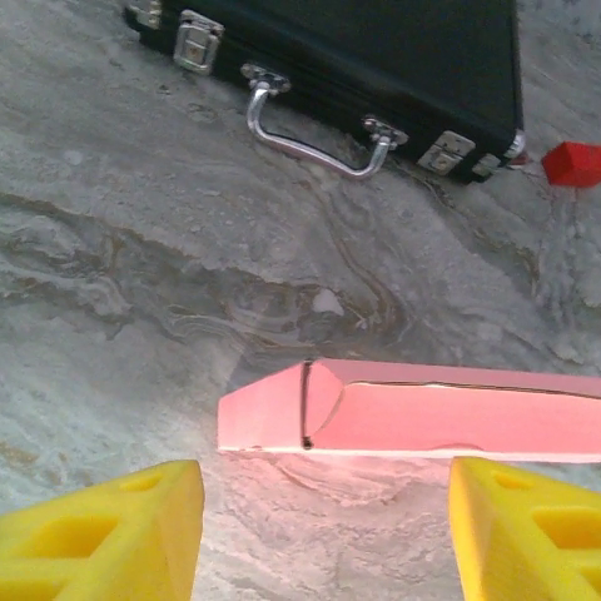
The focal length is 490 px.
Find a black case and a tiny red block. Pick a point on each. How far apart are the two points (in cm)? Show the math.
Black case: pixel (417, 75), depth ≈ 34.6 cm
Tiny red block: pixel (574, 163), depth ≈ 44.7 cm
Gap in the image plane ≈ 16.8 cm
Depth gap = 44.7 - 34.6 = 10.1 cm
Straight-line distance = √(gap in the image plane² + depth gap²) = √(16.8² + 10.1²) = 19.6 cm
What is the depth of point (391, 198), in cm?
38.2
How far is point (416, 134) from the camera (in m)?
0.366
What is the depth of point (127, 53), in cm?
33.7
